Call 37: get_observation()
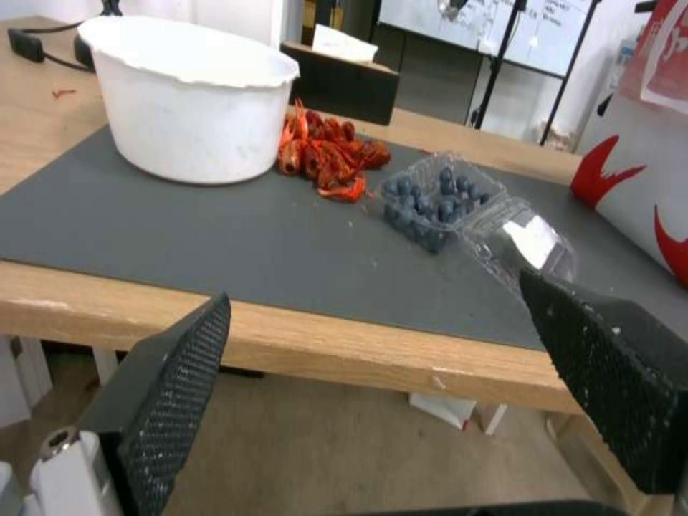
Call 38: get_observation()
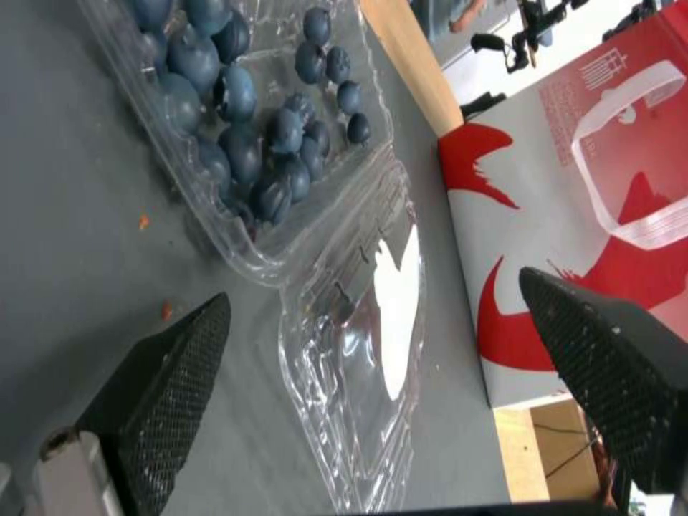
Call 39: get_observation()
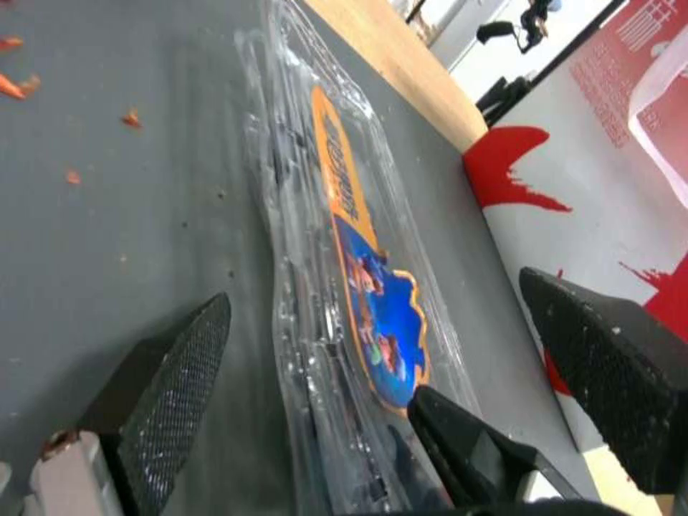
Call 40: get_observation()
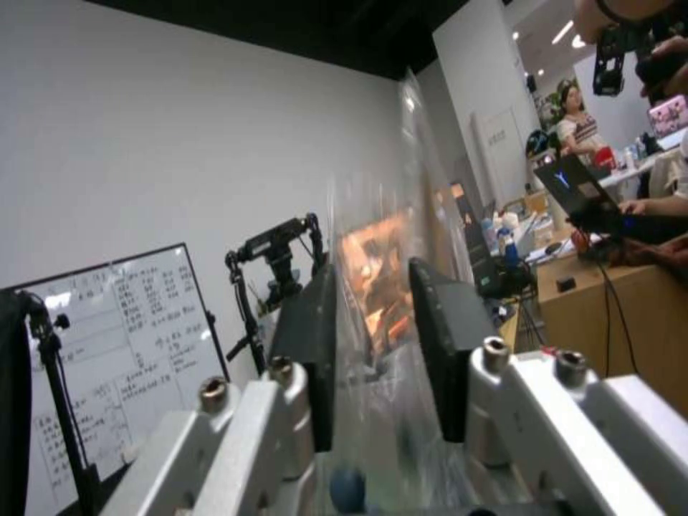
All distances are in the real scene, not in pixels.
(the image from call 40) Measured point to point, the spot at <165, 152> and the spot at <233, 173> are 510 mm apart.
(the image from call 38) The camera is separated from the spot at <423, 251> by 351 mm.
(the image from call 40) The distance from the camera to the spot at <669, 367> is 890 mm.
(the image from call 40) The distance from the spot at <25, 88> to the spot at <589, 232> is 2720 mm.
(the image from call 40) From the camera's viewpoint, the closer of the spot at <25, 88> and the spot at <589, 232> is the spot at <589, 232>.
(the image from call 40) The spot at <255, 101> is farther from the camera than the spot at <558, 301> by 2072 mm.
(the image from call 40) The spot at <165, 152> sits 2376 mm from the camera.
